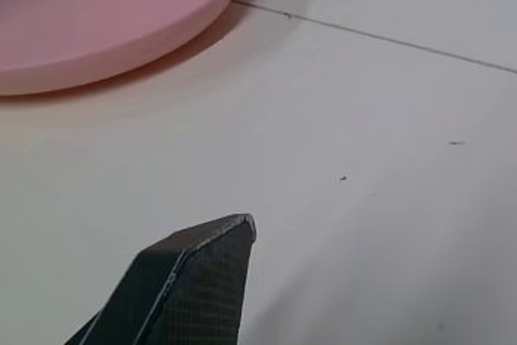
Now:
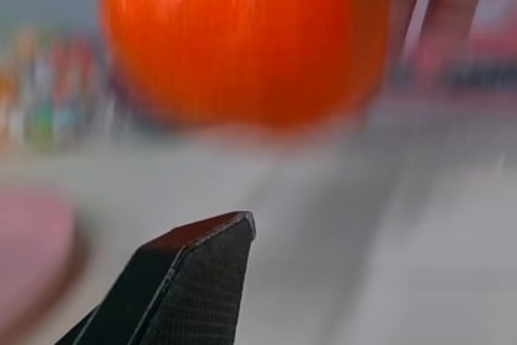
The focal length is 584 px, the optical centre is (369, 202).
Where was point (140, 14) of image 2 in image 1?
out of view
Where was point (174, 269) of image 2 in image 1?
on the gripper
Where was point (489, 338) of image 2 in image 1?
out of view
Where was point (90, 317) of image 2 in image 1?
on the gripper
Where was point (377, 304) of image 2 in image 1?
out of view
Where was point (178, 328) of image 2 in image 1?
on the gripper
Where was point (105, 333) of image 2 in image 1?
on the gripper
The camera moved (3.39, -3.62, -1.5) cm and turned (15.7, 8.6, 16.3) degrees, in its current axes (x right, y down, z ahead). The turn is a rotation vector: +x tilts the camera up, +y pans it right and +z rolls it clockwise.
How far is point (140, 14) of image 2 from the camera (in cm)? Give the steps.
In image 1: out of view, so can't triangulate
Depth ≈ 12.0 cm
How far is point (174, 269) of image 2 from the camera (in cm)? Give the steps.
In image 1: it moves with the camera, so can't triangulate
Depth ≈ 7.2 cm
